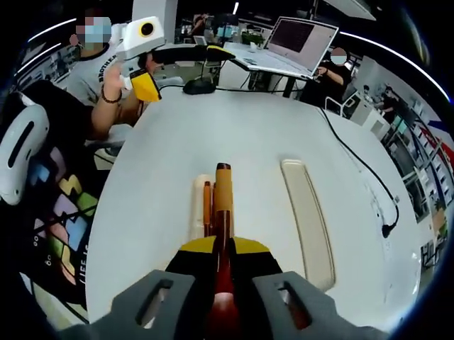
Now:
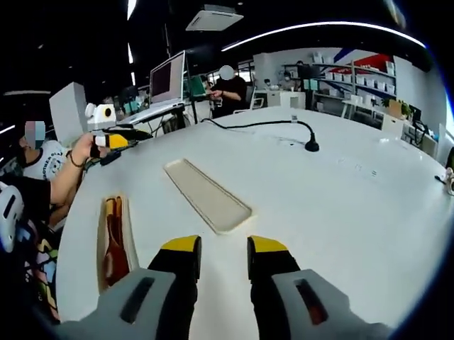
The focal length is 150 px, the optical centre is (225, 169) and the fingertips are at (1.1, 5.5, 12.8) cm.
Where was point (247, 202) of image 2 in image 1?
[336, 270]
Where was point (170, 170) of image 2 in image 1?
[287, 171]
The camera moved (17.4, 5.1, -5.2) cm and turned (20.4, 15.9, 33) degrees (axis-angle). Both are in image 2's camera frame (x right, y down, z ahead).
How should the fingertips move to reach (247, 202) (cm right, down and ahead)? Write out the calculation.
Same point in image 1: (336, 270)
Lens distortion: too large to triangulate
Depth ~ 20.3 cm
Right of the camera ~ 3.1 cm
Down from the camera ~ 4.7 cm
Offset = (right, down, depth) - fingertips = (3.1, 4.7, 20.3) - (1.1, 5.5, 12.8) = (2.0, -0.8, 7.5) cm
Between the fingers? no
